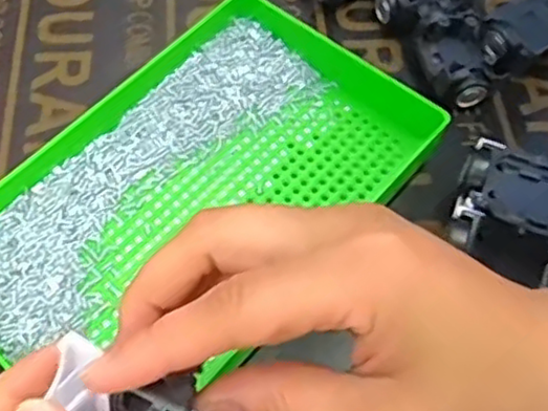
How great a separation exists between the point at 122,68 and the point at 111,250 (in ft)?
0.44

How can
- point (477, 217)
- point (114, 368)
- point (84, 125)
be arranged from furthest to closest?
point (84, 125), point (477, 217), point (114, 368)

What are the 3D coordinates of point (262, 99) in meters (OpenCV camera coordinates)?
(-0.007, -0.061, 0.405)

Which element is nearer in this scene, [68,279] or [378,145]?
[68,279]

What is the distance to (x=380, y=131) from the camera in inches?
15.94

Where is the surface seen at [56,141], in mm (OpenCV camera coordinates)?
(-121, -36, 383)

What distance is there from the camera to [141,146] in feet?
1.26

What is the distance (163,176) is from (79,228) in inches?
2.10

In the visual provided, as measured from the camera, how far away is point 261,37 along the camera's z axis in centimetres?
42.1

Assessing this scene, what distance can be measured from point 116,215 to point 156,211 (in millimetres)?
21

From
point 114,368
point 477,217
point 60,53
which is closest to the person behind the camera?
point 114,368

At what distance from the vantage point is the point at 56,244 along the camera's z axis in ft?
1.16

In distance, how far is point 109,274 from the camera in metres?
0.35

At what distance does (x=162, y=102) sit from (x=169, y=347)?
0.751 feet

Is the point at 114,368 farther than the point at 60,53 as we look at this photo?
No

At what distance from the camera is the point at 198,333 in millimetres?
190

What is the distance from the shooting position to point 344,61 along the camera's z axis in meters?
0.40

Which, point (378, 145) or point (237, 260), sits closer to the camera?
point (237, 260)

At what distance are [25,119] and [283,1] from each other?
18.7 cm

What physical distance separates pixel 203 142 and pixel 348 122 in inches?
3.31

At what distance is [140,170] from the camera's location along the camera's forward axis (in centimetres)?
37.9

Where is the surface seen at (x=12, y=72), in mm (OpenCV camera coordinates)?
(-164, -83, 428)

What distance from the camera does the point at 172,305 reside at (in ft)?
0.68
